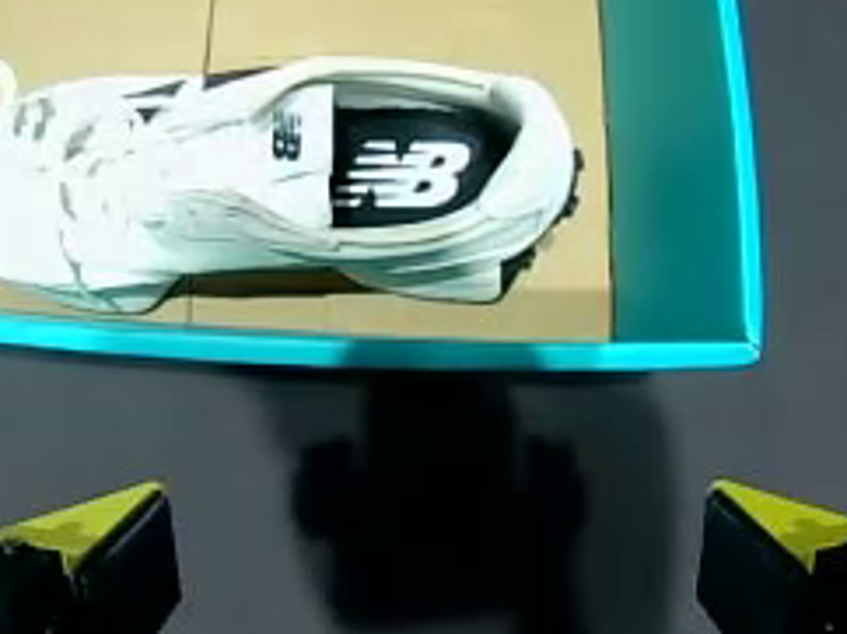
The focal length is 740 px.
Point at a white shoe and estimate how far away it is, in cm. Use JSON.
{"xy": [250, 180], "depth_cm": 25.6}
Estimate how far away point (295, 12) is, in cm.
37.4
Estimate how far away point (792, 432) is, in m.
0.37
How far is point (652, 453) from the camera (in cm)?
36.2
